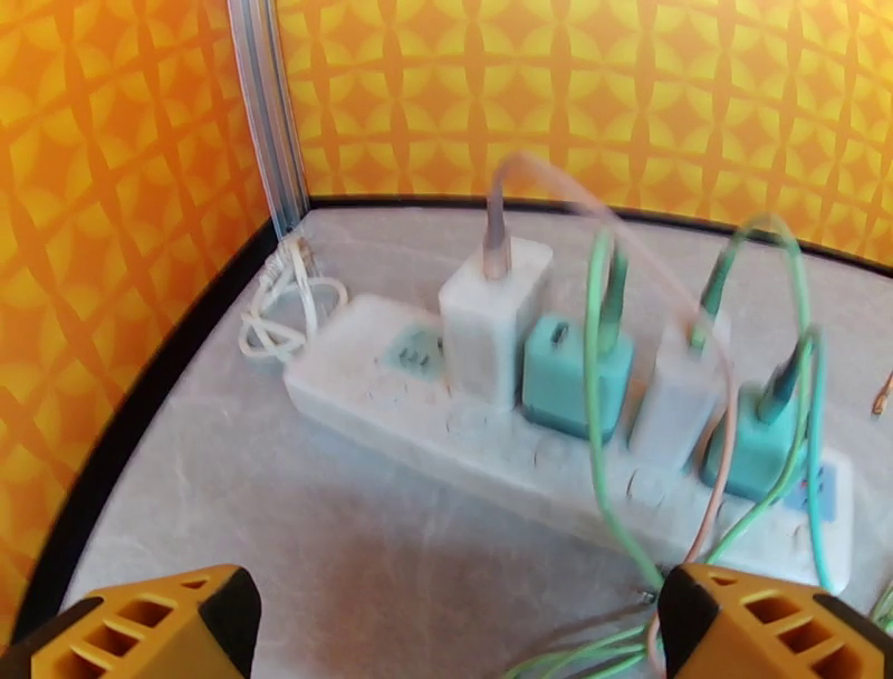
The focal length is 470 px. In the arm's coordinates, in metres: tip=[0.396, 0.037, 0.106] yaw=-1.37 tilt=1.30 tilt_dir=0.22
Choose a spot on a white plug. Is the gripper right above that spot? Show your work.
White plug: at (490, 318)
Where the gripper would land: (471, 660)
Error right in the image ≈ 0.011 m
Error up in the image ≈ 0.105 m
Image right, in the arm's axes = (cos(yaw), sin(yaw)) = (cos(-1.37), sin(-1.37)) = (0.199, -0.980)
Image up, in the arm's axes = (-sin(yaw), cos(yaw)) = (0.980, 0.199)
Move = error right × image right + error up × image up = 0.011 × (0.199, -0.980) + 0.105 × (0.980, 0.199) = (0.105, 0.010) m
Goal = tip + move = (0.396, 0.037) + (0.105, 0.010) = (0.501, 0.047) m
Length of the move = √(0.105² + 0.010²) = 0.105 m
Lined up (within 0.02 m)? 0.105 ≥ 0.02, so no
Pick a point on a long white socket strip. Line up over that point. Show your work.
Long white socket strip: at (357, 385)
Where the gripper would land: (471, 660)
Error right in the image ≈ -0.051 m
Error up in the image ≈ 0.124 m
Image right, in the arm's axes = (cos(yaw), sin(yaw)) = (cos(-1.37), sin(-1.37)) = (0.199, -0.980)
Image up, in the arm's axes = (-sin(yaw), cos(yaw)) = (0.980, 0.199)
Move = error right × image right + error up × image up = -0.051 × (0.199, -0.980) + 0.124 × (0.980, 0.199) = (0.111, 0.075) m
Goal = tip + move = (0.396, 0.037) + (0.111, 0.075) = (0.507, 0.112) m
Length of the move = √(0.111² + 0.075²) = 0.134 m
Lined up before the move (within 0.02 m)? 0.134 ≥ 0.02, so no
